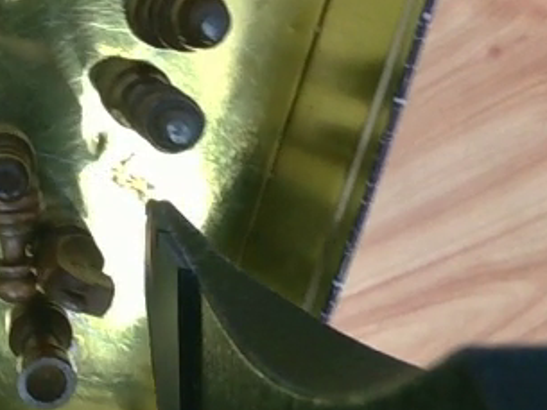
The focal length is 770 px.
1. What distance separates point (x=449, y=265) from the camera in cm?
About 24.6 centimetres
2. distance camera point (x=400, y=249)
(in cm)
About 24.0 centimetres
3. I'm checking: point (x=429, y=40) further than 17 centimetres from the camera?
Yep
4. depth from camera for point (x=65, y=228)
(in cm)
About 19.3 centimetres
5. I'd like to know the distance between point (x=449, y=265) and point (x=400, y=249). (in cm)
About 1.6 centimetres
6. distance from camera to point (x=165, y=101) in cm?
About 15.5 centimetres
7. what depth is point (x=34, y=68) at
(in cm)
About 18.6 centimetres
